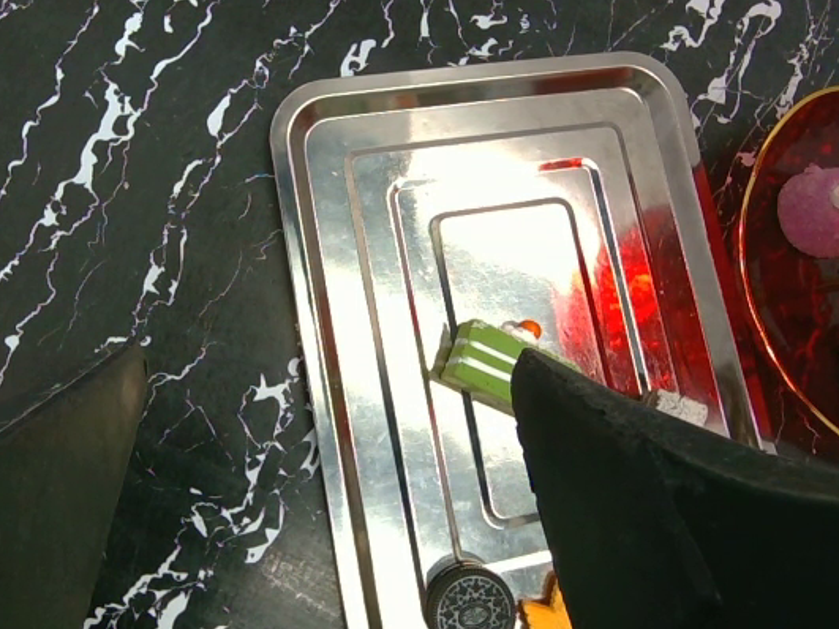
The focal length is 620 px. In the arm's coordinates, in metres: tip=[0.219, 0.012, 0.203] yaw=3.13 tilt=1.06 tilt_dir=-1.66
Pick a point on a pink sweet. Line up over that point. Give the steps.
Pink sweet: pixel (812, 223)
Where the gripper would land: (287, 380)
Gap right in the image: about 0.311 m
Gap up in the image: about 0.094 m
Image right, in the arm's axes = (cos(yaw), sin(yaw)) = (cos(3.13), sin(3.13)) = (-1.000, 0.012)
Image up, in the arm's axes = (-sin(yaw), cos(yaw)) = (-0.012, -1.000)
Move = gap right * image right + gap up * image up = 0.311 * (-1.000, 0.012) + 0.094 * (-0.012, -1.000) = (-0.312, -0.090) m
Target = tip + move = (0.219, 0.012) + (-0.312, -0.090) = (-0.093, -0.078) m
Length of the move = sqrt((-0.312)^2 + (-0.090)^2) = 0.325 m
Lined up before the move (within 0.02 m)? 0.325 >= 0.02, so no
